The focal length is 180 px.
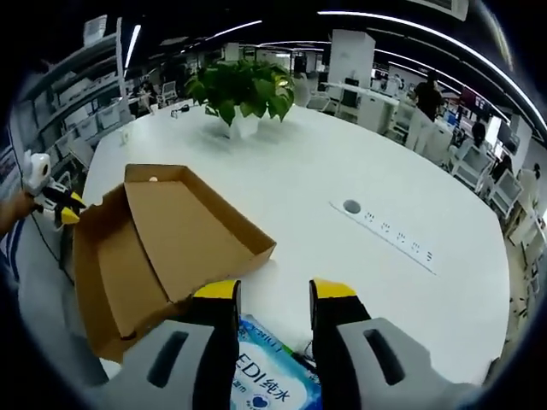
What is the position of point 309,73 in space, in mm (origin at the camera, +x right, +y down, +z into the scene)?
(1091, -3986, 4462)

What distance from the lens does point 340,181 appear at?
0.425m

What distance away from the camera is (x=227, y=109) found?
17.09 inches

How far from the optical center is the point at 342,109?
3724mm

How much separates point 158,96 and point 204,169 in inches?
220.39

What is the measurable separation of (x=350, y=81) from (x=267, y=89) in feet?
16.261

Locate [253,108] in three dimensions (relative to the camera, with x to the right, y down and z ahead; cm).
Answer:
(-6.2, -27.3, 47.7)

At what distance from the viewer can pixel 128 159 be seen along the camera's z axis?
1.760 feet

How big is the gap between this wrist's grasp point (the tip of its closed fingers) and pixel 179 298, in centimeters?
11.7

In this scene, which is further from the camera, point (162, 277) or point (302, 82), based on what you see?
point (302, 82)

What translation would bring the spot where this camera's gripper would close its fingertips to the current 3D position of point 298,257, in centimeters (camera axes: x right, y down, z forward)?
(2.7, 3.4, 15.0)

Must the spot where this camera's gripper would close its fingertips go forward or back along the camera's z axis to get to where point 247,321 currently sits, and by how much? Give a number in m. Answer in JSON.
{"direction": "forward", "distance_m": 0.044}

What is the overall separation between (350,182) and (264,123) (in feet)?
1.541

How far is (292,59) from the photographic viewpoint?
14.529 ft

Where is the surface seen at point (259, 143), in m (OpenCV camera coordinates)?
(-0.050, -0.193, 0.570)

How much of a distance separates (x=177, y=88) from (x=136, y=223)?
19.041 ft

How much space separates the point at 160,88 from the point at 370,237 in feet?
20.207

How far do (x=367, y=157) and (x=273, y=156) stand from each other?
1.015ft

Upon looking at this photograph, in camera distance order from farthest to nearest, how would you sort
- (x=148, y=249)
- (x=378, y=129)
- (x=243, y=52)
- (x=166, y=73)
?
(x=243, y=52), (x=166, y=73), (x=378, y=129), (x=148, y=249)

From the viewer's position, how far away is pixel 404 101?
181.9 centimetres

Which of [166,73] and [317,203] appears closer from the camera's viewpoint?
[317,203]

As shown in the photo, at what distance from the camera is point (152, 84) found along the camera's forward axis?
3.696 m

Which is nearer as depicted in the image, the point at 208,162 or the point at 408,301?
the point at 408,301

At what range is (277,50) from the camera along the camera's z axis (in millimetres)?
4327

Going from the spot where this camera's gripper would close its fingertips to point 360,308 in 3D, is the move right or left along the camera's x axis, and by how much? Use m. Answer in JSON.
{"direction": "right", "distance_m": 0.029}

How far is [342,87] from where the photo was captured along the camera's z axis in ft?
8.504

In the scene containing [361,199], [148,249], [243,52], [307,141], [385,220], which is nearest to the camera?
[148,249]
